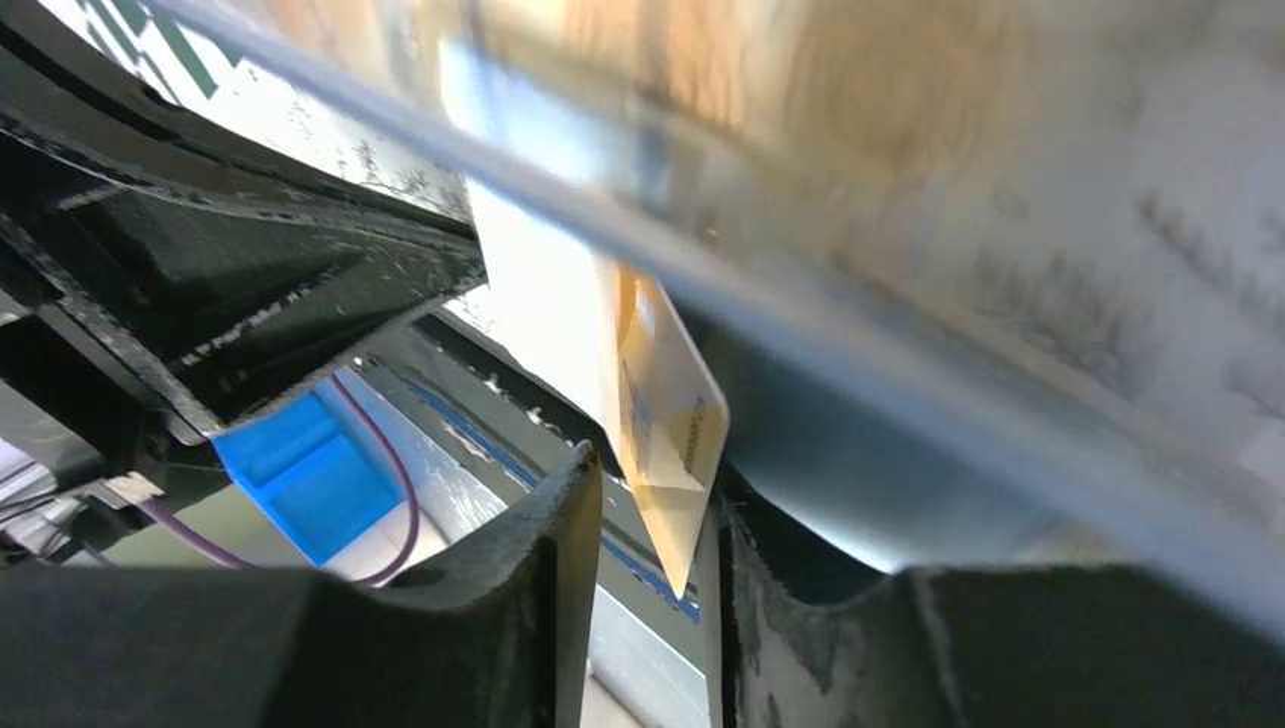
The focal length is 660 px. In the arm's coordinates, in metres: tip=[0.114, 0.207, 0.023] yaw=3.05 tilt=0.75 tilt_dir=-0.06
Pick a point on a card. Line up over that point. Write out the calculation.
Card: at (669, 426)
Spot straight below the gripper: (645, 452)
Gap right in the image ~ 0.008 m
Gap up in the image ~ 0.020 m
Image right, in the arm's axes = (cos(yaw), sin(yaw)) = (cos(3.05), sin(3.05)) = (-0.996, 0.091)
Image up, in the arm's axes = (-sin(yaw), cos(yaw)) = (-0.091, -0.996)
Move = gap right * image right + gap up * image up = 0.008 * (-0.996, 0.091) + 0.020 * (-0.091, -0.996) = (-0.010, -0.019) m
New position = tip + move = (0.114, 0.207) + (-0.010, -0.019) = (0.104, 0.188) m
Distance to move = sqrt((-0.010)**2 + (-0.019)**2) = 0.021 m
Lined up before moving (within 0.02 m)? 0.021 >= 0.02, so no
